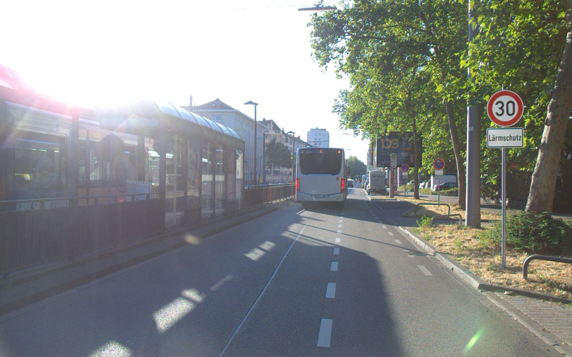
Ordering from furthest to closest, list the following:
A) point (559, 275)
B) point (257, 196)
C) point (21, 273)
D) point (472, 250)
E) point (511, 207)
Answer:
point (257, 196) → point (511, 207) → point (472, 250) → point (559, 275) → point (21, 273)

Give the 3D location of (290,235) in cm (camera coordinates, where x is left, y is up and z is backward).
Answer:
(-11, -148, -1348)

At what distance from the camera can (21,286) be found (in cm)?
613

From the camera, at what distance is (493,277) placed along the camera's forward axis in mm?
7548

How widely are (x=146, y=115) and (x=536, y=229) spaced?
8762mm

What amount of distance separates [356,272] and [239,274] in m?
1.97

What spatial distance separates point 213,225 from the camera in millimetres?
14178

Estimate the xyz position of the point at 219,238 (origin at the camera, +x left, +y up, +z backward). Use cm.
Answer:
(168, -143, -1250)

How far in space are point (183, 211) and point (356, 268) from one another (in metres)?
5.50

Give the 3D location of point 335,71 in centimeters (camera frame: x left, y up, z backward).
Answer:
(-249, 516, -2510)

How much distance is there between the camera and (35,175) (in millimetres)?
10819

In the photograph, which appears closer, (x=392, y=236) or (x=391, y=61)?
(x=392, y=236)

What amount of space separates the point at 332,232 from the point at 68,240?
859cm

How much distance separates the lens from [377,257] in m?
10.00

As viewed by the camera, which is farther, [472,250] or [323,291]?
[472,250]

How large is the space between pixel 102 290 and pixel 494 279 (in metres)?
5.56

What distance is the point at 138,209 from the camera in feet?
32.3

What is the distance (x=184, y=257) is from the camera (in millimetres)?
9357

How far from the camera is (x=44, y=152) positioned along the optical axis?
1110 centimetres

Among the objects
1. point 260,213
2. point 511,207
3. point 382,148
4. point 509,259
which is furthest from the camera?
point 382,148

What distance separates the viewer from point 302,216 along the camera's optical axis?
2068 centimetres

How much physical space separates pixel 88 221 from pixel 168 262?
154cm

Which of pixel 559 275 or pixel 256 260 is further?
pixel 256 260
